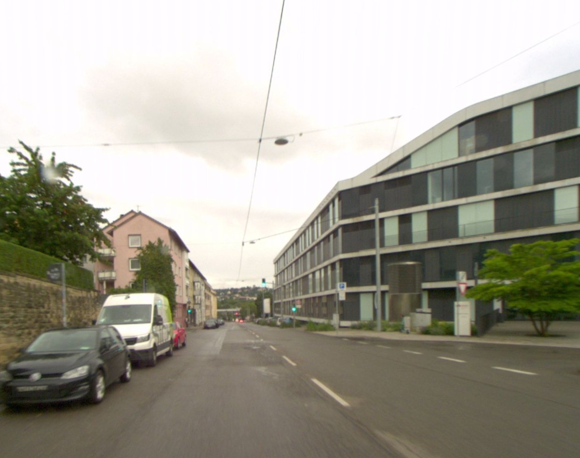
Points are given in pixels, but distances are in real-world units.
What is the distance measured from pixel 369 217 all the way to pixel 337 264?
6578 millimetres

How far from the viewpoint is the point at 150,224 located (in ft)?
165

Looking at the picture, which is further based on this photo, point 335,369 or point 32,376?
point 335,369

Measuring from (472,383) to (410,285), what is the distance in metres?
24.3

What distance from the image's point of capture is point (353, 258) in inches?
1811

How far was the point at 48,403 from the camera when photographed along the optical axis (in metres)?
6.11

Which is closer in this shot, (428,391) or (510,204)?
(428,391)

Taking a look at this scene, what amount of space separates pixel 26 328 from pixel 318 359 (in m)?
11.2

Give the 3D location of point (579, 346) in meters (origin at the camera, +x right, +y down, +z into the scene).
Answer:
(14.13, 6.01, 22.69)

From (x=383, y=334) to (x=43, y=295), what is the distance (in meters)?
25.0

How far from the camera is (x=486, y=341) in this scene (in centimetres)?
2498

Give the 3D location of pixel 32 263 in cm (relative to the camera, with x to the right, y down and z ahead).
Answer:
(-1023, 124, 1556)

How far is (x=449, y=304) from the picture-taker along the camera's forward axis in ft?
132

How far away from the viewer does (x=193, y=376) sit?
11080 millimetres

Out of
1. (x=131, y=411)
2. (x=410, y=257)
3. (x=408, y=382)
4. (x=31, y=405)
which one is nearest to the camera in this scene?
(x=31, y=405)

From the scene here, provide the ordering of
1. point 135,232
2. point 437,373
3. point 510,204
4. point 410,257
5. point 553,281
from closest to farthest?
point 437,373 < point 553,281 < point 510,204 < point 410,257 < point 135,232

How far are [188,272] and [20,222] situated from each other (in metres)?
49.7

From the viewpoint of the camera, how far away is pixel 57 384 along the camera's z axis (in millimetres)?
6149

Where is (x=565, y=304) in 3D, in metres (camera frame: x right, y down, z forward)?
(14.42, 4.30, 24.76)

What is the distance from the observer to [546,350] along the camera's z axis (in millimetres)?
21170

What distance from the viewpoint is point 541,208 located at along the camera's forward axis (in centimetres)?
3761

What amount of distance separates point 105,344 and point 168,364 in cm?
594
